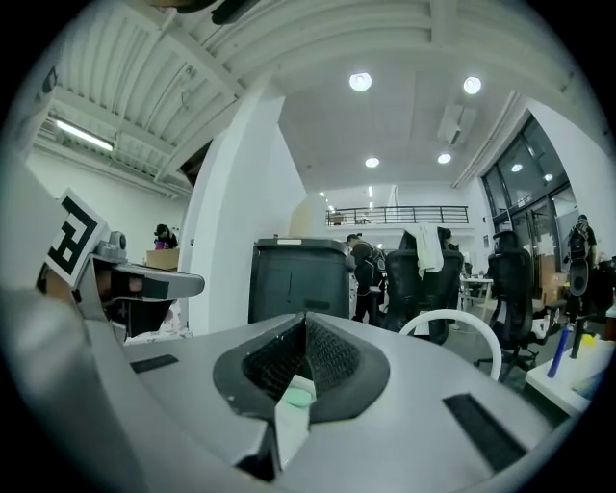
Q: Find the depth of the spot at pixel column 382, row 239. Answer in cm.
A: Estimated at 506.1 cm.
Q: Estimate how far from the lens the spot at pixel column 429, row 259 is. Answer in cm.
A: I'd say 61.5 cm.
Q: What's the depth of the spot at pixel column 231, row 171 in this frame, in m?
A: 0.622 m, roughly.
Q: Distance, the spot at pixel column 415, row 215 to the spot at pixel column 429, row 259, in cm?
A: I get 555.3 cm.
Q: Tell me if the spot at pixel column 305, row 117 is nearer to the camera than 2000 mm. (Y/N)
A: N.
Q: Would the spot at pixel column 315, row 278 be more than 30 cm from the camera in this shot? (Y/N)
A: Y.
